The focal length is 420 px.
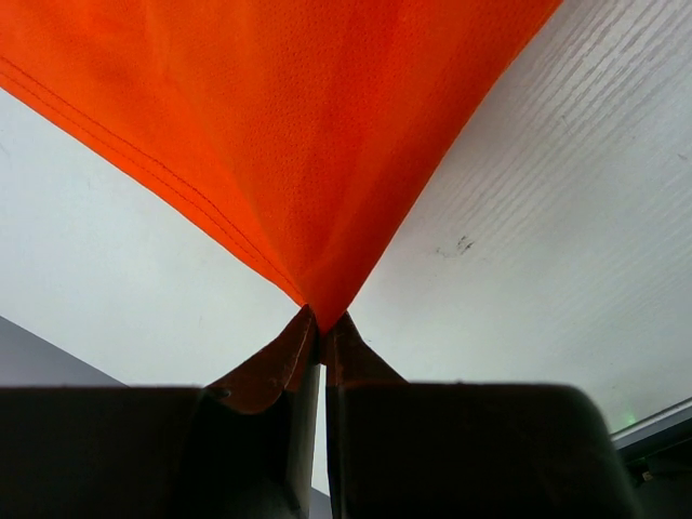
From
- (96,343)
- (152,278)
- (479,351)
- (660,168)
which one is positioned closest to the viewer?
(660,168)

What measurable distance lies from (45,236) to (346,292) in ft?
0.800

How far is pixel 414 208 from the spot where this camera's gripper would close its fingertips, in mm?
68

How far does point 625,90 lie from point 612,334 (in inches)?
4.37

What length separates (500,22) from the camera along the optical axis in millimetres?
111

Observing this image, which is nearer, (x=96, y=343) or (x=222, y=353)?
(x=222, y=353)

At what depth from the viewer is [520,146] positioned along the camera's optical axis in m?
0.159

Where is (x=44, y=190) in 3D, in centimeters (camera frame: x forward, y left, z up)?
(24.9, 17.7, 4.5)

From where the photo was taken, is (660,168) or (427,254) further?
(427,254)

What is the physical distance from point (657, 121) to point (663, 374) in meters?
0.125

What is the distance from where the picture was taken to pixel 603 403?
0.725ft

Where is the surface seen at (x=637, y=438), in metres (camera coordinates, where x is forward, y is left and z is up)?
(0.230, -0.163, -0.095)

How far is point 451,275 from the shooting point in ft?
0.662

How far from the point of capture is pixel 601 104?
0.144m

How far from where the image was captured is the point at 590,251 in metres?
0.175

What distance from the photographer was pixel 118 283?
28.2 cm

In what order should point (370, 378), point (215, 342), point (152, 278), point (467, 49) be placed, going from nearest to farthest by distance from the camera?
point (370, 378), point (467, 49), point (152, 278), point (215, 342)

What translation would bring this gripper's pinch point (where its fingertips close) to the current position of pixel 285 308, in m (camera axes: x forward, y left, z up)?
(0.100, 0.027, -0.008)

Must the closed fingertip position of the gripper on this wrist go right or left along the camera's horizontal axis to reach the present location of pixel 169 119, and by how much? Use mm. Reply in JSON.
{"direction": "left", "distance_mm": 72}

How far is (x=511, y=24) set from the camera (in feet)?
0.366

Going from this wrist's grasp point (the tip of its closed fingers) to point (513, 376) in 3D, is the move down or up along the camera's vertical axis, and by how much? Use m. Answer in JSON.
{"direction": "down", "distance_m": 0.043}

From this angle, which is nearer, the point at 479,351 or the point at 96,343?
the point at 479,351

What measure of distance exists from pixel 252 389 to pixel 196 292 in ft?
0.665

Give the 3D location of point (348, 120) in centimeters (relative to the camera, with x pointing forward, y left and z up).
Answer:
(13.8, -0.2, 4.8)

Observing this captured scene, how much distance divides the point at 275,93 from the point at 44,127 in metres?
0.153

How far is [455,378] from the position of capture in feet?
0.795
